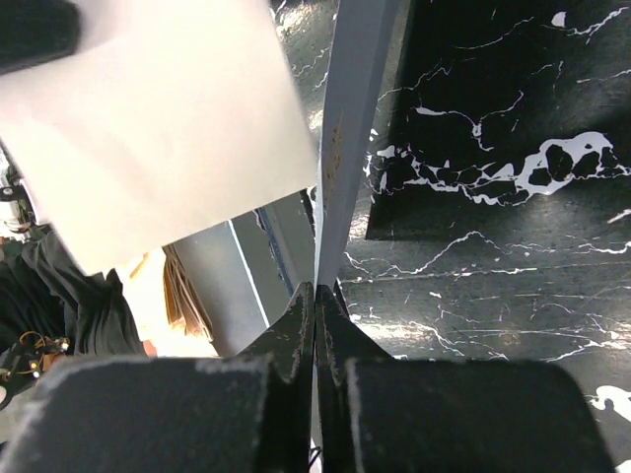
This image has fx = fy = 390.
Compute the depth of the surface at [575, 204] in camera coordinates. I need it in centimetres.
18.3 centimetres
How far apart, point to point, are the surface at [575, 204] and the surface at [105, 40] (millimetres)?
203 millimetres
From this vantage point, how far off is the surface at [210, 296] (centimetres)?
51.1 centimetres
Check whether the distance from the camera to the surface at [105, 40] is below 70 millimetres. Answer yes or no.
no
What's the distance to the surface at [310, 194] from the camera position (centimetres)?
31.7 centimetres
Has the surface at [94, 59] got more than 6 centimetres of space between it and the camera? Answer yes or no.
yes
